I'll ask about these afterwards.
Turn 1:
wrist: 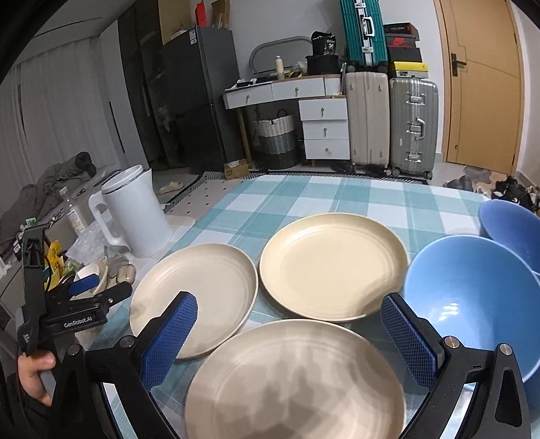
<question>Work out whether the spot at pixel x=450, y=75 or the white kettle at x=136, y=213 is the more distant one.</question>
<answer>For the spot at pixel x=450, y=75 versus the white kettle at x=136, y=213, the deeper object is the spot at pixel x=450, y=75.</answer>
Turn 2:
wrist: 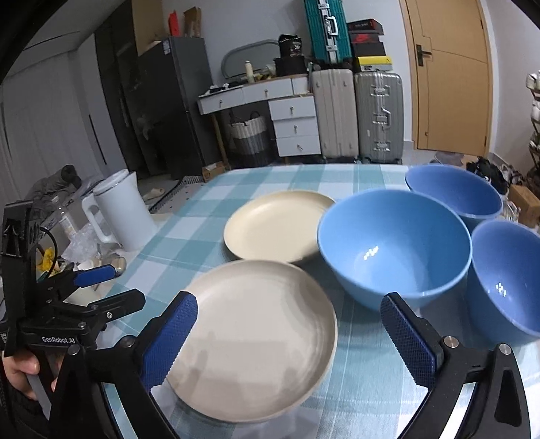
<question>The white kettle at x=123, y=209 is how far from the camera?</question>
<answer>The white kettle at x=123, y=209 lies at roughly 0.54 m from the camera.</answer>
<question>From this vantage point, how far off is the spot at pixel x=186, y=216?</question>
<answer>Measured from the camera, the spot at pixel x=186, y=216 is 0.48 m away.</answer>
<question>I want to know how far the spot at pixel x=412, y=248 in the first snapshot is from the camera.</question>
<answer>Along the camera's viewing axis, the spot at pixel x=412, y=248 in the first snapshot is 0.31 m out.</answer>
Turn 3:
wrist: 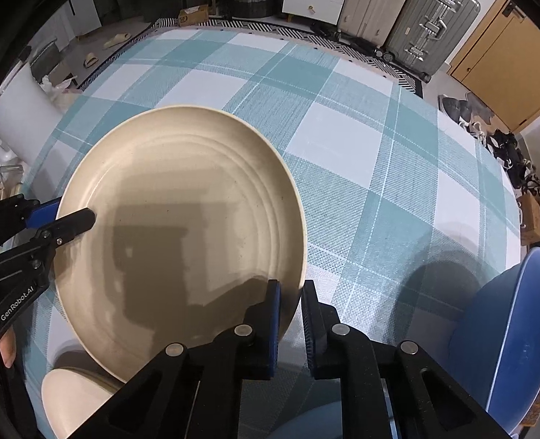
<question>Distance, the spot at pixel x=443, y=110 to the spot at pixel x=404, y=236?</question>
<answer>The direct distance between the spot at pixel x=443, y=110 and the spot at pixel x=404, y=236 works out to 1.42 m.</answer>
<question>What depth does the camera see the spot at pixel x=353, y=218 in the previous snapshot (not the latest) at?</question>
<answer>The spot at pixel x=353, y=218 in the previous snapshot (not the latest) has a depth from the camera of 0.28 m.</answer>
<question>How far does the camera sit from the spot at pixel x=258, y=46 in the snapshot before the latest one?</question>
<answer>Seen from the camera, the spot at pixel x=258, y=46 in the snapshot before the latest one lies at a depth of 1.92 m.</answer>
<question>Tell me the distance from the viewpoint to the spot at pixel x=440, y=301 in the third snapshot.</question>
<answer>The depth of the spot at pixel x=440, y=301 in the third snapshot is 0.15 m.</answer>
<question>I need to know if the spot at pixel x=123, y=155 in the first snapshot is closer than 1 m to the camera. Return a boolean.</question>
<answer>False</answer>
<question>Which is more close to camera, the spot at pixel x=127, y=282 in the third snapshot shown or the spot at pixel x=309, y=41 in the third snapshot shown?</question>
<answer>From the camera's viewpoint, the closer of the spot at pixel x=127, y=282 in the third snapshot shown and the spot at pixel x=309, y=41 in the third snapshot shown is the spot at pixel x=127, y=282 in the third snapshot shown.</answer>
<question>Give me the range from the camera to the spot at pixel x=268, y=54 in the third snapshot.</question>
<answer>Along the camera's viewing axis, the spot at pixel x=268, y=54 in the third snapshot is 0.23 m out.</answer>
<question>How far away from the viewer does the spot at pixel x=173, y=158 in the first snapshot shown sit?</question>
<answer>Measured from the camera, the spot at pixel x=173, y=158 in the first snapshot shown is 2.81 m away.</answer>
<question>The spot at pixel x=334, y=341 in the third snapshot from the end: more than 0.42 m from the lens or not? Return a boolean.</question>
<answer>False</answer>
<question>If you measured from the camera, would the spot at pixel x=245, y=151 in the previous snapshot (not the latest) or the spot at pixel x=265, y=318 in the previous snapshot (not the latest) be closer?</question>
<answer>Of the two, the spot at pixel x=245, y=151 in the previous snapshot (not the latest) and the spot at pixel x=265, y=318 in the previous snapshot (not the latest), the one nearest the camera is the spot at pixel x=265, y=318 in the previous snapshot (not the latest).</answer>
